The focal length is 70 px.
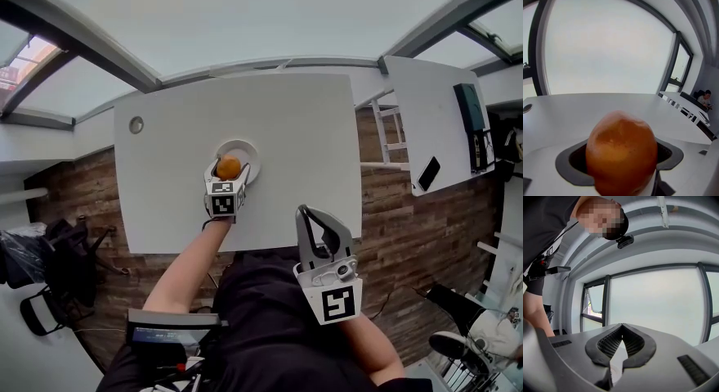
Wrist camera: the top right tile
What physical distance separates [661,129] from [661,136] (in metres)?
0.034

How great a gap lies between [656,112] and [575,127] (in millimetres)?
357

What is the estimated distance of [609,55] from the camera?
1.939 ft

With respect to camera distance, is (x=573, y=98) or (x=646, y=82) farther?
(x=646, y=82)

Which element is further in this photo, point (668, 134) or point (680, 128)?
point (680, 128)

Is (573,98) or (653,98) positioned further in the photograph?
(653,98)

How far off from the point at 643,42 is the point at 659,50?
0.289m

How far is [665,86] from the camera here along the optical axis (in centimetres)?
105.2

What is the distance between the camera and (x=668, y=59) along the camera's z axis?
88.3 centimetres

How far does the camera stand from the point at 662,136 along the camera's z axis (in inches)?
7.66

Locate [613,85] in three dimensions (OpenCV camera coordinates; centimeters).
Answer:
(-8.5, -14.7, 77.1)

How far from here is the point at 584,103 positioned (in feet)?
0.949

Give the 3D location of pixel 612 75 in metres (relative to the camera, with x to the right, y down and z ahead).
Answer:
(-0.093, -0.246, 0.704)

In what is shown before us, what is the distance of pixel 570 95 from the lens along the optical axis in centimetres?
31.6

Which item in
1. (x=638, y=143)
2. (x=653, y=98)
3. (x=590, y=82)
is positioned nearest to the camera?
(x=638, y=143)

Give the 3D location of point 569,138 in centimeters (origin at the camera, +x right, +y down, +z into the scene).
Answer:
(-14.9, 11.1, 14.3)

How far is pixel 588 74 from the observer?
60.0cm

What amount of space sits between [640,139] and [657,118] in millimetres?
272

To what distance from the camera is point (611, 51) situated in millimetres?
580

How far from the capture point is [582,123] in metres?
0.197

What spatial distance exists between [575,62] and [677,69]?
164.7 cm

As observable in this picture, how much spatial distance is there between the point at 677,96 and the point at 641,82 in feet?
1.711

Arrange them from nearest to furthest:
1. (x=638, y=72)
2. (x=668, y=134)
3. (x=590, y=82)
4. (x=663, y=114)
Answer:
(x=668, y=134), (x=663, y=114), (x=590, y=82), (x=638, y=72)
